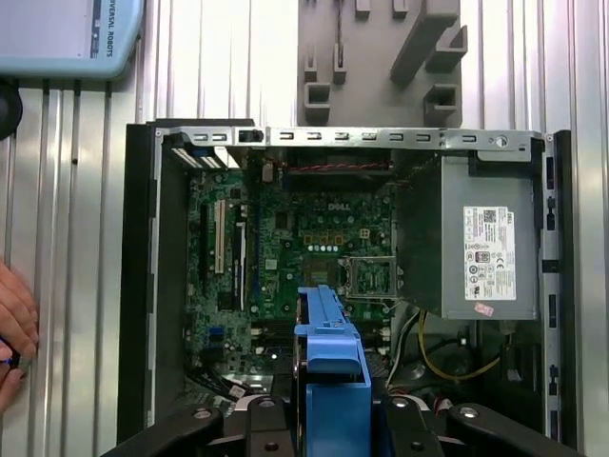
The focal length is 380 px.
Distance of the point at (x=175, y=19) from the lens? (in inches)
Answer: 19.2 inches.
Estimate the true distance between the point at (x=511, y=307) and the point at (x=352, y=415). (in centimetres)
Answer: 24.5 centimetres.
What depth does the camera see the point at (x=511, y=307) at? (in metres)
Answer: 0.311 metres.
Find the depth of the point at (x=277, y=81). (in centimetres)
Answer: 48.3 centimetres.
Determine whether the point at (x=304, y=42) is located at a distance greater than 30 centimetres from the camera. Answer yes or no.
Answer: Yes.
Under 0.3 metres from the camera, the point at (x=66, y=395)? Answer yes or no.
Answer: No.
